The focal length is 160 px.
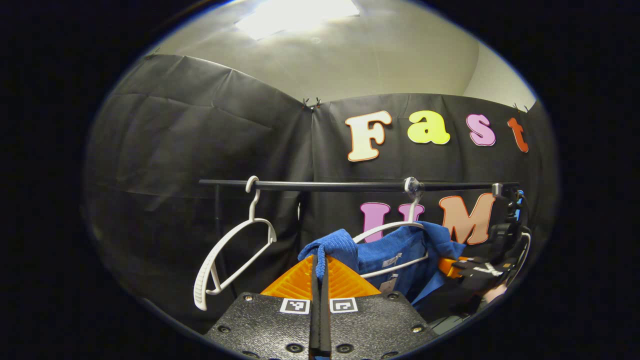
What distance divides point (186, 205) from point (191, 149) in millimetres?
215

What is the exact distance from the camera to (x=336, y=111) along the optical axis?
3.160ft

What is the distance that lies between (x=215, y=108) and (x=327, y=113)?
0.73 meters

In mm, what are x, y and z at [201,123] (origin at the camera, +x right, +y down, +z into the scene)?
(-440, -247, 443)

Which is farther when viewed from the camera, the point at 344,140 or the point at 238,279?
the point at 344,140

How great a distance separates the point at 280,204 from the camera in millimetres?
781

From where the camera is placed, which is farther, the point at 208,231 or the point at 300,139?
the point at 300,139

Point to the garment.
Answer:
[395,250]

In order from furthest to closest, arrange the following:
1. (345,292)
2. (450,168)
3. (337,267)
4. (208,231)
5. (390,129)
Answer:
1. (390,129)
2. (450,168)
3. (208,231)
4. (337,267)
5. (345,292)

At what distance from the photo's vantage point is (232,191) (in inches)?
22.30

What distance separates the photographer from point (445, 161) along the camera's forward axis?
573 millimetres

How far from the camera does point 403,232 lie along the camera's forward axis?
0.22m

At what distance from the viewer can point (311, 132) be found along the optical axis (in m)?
1.04

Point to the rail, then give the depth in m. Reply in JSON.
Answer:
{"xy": [325, 186], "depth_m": 0.256}

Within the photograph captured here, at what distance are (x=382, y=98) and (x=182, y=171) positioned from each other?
1077 millimetres

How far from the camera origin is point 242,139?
608mm

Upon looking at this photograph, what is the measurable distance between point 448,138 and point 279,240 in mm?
1036

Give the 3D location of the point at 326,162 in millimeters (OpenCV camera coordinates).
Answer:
(41, -131, 933)

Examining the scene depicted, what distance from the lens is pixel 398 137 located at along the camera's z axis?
718mm
